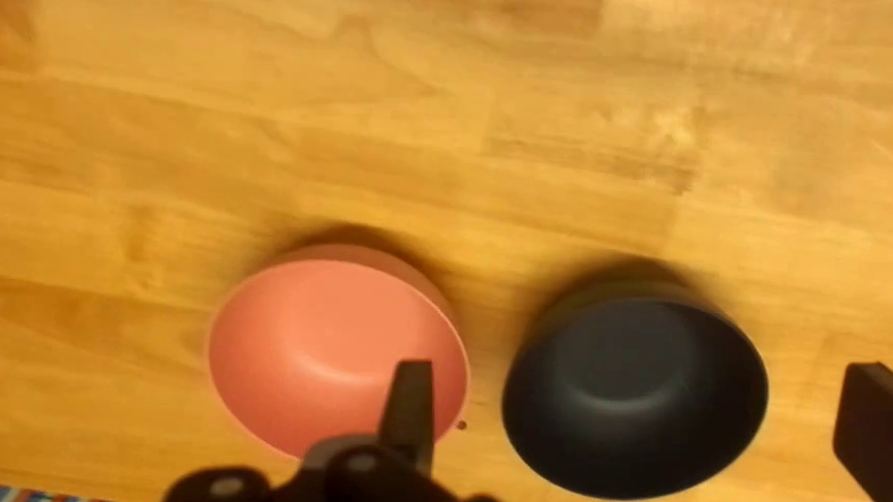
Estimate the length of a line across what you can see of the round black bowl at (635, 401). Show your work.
Real size ≈ 17.5 cm
Edges: (503, 393), (768, 393)
Size in pixels = 768 - 503 = 265 px
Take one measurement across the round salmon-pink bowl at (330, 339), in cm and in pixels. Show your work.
Real size ≈ 16.7 cm
Edges: (209, 363), (459, 334)
Size in pixels = √((459 - 209)² + (363 - 334)²) = 252 px
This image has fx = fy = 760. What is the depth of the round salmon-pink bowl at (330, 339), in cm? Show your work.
Distance = focal length · real size / size in pixels = 760 · 16.7 / 252 = 50.4 cm
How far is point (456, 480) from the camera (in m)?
0.625
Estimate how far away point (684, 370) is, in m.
0.551
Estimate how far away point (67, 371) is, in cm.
58.3
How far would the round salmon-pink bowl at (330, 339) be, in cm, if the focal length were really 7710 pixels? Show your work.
Distance = focal length · real size / size in pixels = 7710 · 16.7 / 252 = 510.9 cm
